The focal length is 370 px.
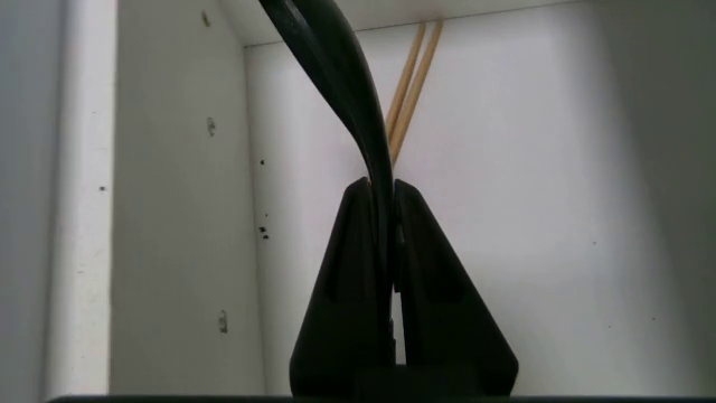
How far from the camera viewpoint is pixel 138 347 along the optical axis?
11.6cm

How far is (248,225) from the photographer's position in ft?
0.732

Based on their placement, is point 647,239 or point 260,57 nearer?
point 647,239

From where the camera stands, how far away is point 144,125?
0.134 metres

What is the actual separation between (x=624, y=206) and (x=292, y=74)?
0.748 ft

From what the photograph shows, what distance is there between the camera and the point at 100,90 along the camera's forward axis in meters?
0.119

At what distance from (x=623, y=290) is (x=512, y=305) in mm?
64

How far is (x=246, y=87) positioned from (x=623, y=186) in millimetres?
250

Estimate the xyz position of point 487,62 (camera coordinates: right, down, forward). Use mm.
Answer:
(89, -94, 241)

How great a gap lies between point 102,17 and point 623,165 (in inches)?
10.77

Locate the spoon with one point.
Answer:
(326, 62)

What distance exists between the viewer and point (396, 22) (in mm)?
247

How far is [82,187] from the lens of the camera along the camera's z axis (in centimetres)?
11.3

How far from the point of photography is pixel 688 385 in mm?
196

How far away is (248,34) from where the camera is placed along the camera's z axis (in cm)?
24.4

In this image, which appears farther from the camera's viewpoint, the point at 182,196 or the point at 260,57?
the point at 260,57

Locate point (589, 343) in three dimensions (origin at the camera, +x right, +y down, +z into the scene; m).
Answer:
(0.134, 0.080, 0.205)
